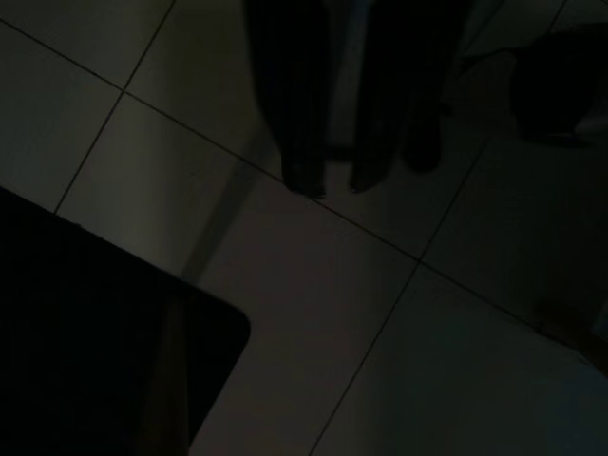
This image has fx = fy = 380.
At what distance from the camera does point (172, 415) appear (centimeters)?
33.6 cm.

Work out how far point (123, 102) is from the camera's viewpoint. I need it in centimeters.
57.9 cm.

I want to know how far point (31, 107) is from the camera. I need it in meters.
0.574 m.

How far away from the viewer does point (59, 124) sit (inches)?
22.8 in.

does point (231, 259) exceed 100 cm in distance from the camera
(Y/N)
N.

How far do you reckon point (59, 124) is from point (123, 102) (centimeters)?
10.7 cm.

